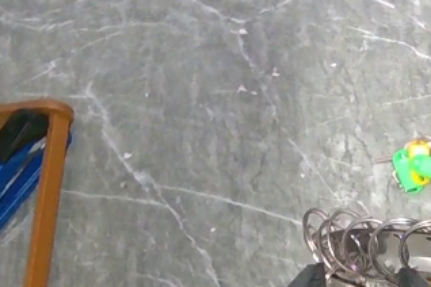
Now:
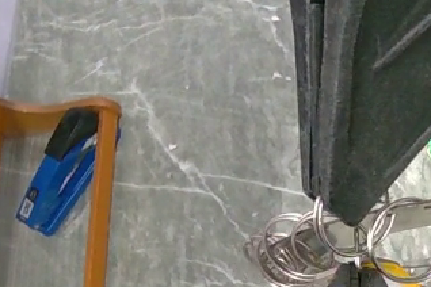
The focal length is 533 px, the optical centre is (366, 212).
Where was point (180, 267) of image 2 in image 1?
[130, 282]
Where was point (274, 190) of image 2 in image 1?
[234, 205]
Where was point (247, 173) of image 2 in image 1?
[206, 187]
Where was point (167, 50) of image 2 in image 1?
[127, 56]
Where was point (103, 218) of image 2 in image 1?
[48, 227]
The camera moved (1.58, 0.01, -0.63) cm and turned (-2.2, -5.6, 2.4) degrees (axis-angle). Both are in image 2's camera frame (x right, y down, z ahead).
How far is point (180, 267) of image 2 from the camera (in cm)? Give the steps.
Match in image 1: (130, 282)
Lens distortion: small
With the camera's turn undone = (130, 282) rotated by (2.2, 5.6, -2.4) degrees = (193, 267)
Parallax in x = 193 - 180 = 13 px
Pixels from centre = 193 - 366 = -173 px
Depth = (focal length × move right - pixels from centre × move ahead) / parallax = (533 × 1.58 - (-173) × (-0.63)) / 13 = (842.14 - 108.99) / 13 = 733.15 / 13 = 56.4 cm
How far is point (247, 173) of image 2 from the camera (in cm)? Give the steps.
Match in image 1: (206, 187)
Lens distortion: small
With the camera's turn undone = (206, 187) rotated by (2.2, 5.6, -2.4) degrees = (260, 173)
Parallax in x = 260 - 247 = 13 px
Pixels from centre = 260 - 366 = -106 px
Depth = (focal length × move right - pixels from centre × move ahead) / parallax = (533 × 1.58 - (-106) × (-0.63)) / 13 = (842.14 - 66.78) / 13 = 775.36 / 13 = 59.6 cm
